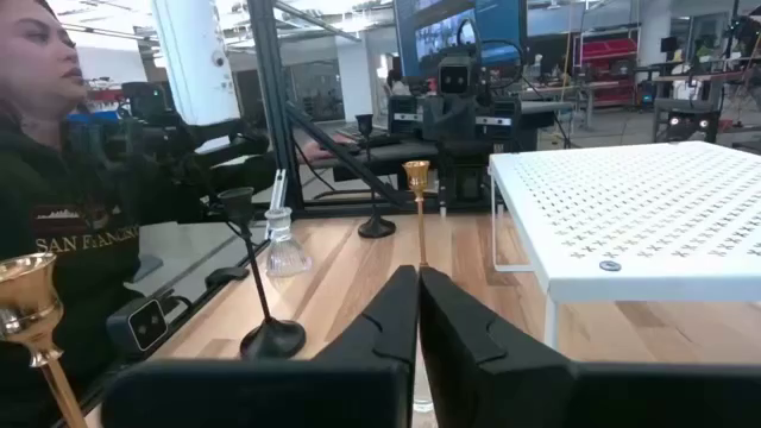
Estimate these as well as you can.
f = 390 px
Where would you grab the gold candle holder near <30, 302>, its left or right side, to pull it out toward the nearest side edge of the image?
(A) right (B) left

(B) left

Suppose the picture is rotated 270 degrees clockwise. Is the white perforated platform near <646, 207> then in the top or bottom half?
(A) top (B) bottom

(A) top

If one sentence says the white perforated platform near <646, 207> is not left of centre and another says the white perforated platform near <646, 207> is not right of centre, which sentence is wrong, the second or the first?
(A) the first (B) the second

(B) the second

Which half, bottom or top, does the gold candle holder near <30, 302> occupy after the frame is given a three-quarter turn clockwise?
(A) top (B) bottom

(B) bottom

